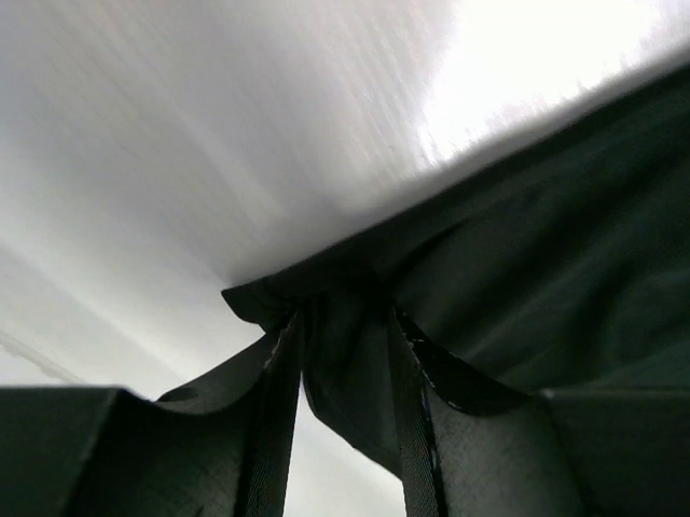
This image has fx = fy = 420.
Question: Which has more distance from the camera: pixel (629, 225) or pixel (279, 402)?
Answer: Pixel (629, 225) is further away.

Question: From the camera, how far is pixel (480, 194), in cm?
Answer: Around 11.8 cm.

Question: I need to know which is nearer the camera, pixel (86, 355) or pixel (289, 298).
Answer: Pixel (289, 298) is in front.

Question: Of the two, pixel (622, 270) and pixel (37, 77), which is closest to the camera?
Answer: Pixel (37, 77) is closest.

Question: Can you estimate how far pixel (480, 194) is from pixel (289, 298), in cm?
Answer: approx 7.0 cm

